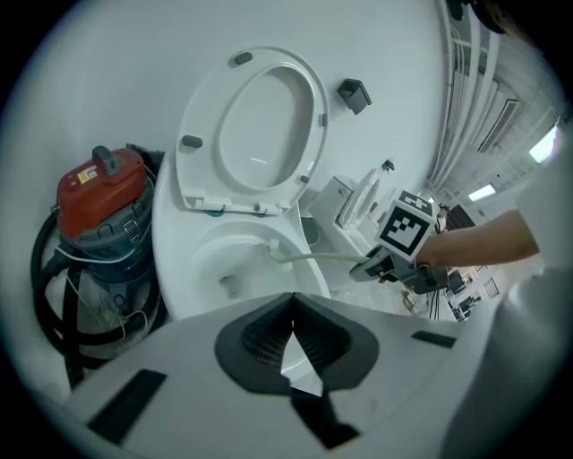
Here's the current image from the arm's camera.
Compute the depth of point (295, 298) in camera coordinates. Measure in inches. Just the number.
3.8
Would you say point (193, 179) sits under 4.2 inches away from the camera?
No.
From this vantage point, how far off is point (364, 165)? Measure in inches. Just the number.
45.1
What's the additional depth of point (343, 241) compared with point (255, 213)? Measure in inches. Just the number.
15.2
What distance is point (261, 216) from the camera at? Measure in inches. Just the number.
16.4
